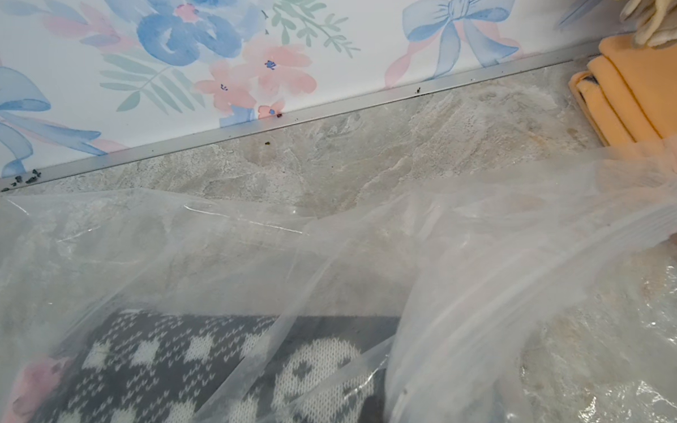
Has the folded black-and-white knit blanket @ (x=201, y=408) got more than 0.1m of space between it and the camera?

yep

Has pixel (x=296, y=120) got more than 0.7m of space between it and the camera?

nope

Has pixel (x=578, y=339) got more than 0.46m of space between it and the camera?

nope

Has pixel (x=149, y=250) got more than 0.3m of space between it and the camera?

yep

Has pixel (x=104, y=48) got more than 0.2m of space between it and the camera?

yep

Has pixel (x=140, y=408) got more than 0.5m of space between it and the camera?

nope

